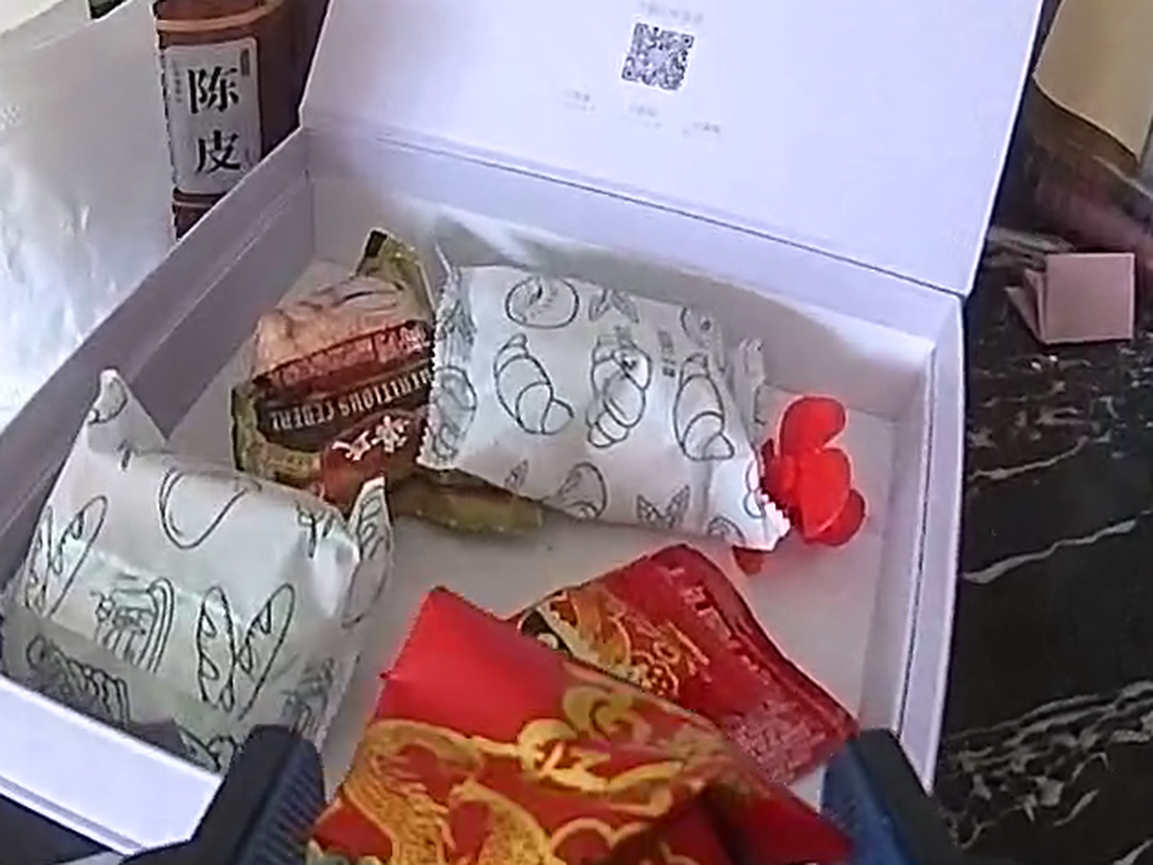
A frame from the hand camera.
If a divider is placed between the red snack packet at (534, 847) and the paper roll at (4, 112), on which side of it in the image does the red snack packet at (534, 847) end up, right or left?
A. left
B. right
B. right
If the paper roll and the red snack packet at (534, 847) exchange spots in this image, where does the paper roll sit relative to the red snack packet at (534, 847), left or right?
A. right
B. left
A. right
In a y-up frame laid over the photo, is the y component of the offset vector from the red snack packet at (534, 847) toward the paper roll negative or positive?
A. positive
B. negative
A. positive
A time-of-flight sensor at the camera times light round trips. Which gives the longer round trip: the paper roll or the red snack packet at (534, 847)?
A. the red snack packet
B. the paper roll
B. the paper roll
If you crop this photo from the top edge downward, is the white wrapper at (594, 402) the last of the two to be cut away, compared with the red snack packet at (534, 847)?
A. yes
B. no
B. no
